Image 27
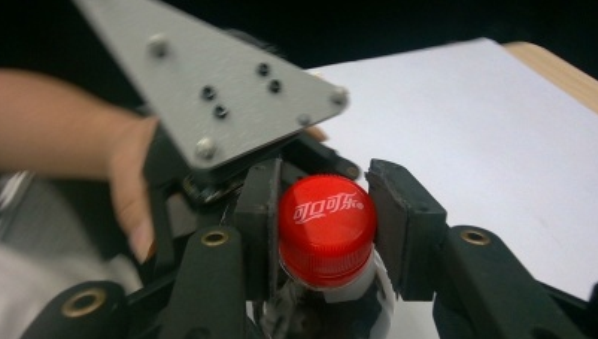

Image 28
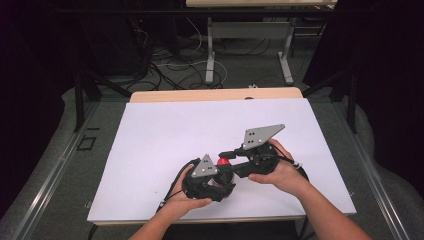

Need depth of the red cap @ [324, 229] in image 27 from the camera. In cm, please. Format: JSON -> {"result_cm": 8.7}
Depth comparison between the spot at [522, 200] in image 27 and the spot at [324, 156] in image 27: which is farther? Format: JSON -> {"result": "spot at [522, 200] in image 27"}
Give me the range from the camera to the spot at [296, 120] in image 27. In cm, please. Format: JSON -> {"result_cm": 11.0}
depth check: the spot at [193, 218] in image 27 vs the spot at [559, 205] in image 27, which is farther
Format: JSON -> {"result": "spot at [559, 205] in image 27"}
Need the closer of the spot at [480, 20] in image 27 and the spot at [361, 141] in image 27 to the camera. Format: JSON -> {"result": "spot at [361, 141] in image 27"}
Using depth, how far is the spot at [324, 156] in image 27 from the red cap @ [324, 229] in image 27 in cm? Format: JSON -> {"result_cm": 8.8}
